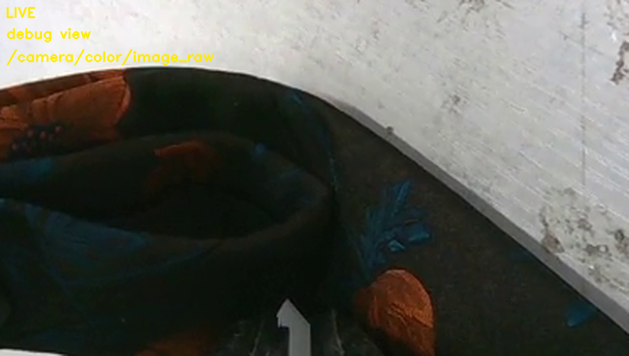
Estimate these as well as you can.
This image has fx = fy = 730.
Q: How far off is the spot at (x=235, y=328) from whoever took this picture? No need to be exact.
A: 134 mm
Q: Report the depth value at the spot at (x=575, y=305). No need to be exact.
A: 112 mm
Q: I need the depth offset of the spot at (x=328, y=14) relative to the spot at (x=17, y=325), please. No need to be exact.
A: 26 mm
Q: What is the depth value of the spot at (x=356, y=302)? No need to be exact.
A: 136 mm
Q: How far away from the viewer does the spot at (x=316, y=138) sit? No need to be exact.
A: 144 mm
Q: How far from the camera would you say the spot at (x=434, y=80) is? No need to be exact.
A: 134 mm
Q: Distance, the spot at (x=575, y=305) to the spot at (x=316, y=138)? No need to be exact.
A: 58 mm
